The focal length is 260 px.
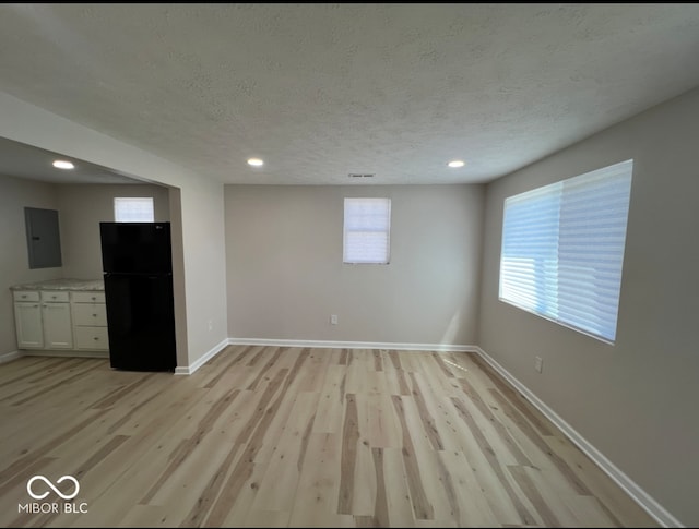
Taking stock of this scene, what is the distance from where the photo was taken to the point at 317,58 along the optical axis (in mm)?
1149

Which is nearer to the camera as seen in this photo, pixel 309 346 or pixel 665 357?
pixel 665 357

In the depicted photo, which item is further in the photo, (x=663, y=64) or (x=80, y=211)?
(x=80, y=211)

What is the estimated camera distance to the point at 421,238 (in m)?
3.68

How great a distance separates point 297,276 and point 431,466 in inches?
107

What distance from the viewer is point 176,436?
2.01 metres

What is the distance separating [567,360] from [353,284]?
247 cm

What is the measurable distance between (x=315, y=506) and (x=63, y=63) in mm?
2633

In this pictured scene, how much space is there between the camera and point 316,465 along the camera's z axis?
1755 mm

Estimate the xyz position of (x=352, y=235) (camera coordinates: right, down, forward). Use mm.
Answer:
(40, -435, 3773)

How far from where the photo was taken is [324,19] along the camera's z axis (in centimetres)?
95

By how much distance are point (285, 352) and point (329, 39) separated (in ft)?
11.5

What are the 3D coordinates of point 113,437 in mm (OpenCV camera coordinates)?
(-1827, 1342, 1977)

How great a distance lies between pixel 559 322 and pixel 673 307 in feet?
2.80

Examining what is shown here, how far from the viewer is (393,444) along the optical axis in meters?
1.97

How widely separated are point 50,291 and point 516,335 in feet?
18.7

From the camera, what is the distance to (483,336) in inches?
141

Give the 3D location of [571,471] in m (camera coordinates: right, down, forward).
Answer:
(1.51, 1.41, 1.74)

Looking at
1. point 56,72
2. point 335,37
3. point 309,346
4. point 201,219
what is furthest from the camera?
point 309,346

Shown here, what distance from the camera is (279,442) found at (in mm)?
1962

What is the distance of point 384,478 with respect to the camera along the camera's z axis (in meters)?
1.67

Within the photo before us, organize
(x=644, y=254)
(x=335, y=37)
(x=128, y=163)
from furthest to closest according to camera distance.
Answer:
(x=128, y=163)
(x=644, y=254)
(x=335, y=37)

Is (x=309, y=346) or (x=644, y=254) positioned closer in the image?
(x=644, y=254)
